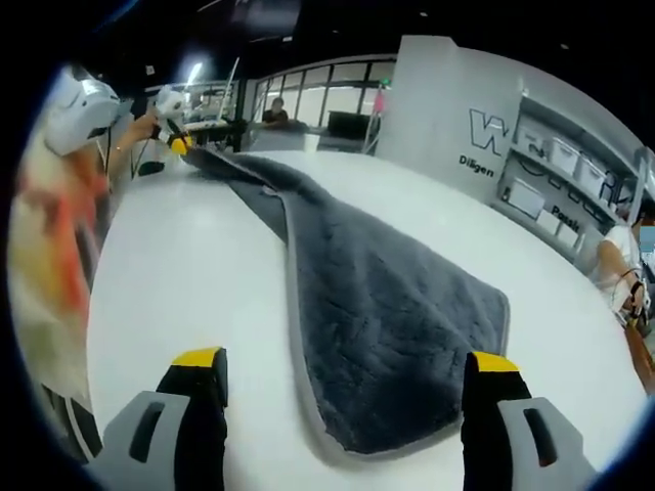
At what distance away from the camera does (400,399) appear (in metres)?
0.113

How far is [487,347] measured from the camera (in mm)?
157

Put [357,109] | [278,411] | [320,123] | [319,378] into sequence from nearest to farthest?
[278,411], [319,378], [357,109], [320,123]

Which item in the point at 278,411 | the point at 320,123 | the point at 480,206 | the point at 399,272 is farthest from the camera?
the point at 320,123

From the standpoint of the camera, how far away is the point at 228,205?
0.315 m

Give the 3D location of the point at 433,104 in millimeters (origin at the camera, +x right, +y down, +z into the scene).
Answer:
(1204, -1905, 2083)

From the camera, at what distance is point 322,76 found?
11.912 ft

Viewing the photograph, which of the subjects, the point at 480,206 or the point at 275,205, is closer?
the point at 275,205

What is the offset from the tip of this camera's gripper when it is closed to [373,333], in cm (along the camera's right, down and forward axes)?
(1.5, 0.6, 3.1)

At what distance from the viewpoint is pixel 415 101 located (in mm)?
2207

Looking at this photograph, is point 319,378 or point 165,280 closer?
point 319,378

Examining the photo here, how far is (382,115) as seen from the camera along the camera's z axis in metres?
2.389

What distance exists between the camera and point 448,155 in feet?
7.355

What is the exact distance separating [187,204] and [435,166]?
278.5 centimetres

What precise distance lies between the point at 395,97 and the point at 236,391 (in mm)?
3268

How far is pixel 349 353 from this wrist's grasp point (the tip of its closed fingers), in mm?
20

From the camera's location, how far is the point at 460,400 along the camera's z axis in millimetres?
111

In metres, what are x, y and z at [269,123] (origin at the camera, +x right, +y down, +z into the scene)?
(-1.024, -1.959, 2.692)

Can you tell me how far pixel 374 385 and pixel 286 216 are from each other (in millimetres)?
241

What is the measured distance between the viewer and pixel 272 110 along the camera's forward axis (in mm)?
2627

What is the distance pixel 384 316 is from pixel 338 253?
0.091 meters

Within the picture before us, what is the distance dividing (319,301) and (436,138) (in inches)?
112.30

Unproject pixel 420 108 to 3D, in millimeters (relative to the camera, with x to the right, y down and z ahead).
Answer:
(1058, -1894, 2213)

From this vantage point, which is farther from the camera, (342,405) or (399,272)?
(399,272)

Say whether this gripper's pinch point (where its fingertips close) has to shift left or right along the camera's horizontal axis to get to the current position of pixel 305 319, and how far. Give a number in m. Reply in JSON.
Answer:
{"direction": "left", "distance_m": 0.037}

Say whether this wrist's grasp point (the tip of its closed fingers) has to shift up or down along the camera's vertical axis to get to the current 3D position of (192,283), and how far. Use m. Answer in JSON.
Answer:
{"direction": "up", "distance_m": 0.028}

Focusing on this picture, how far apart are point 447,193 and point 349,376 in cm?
80.7
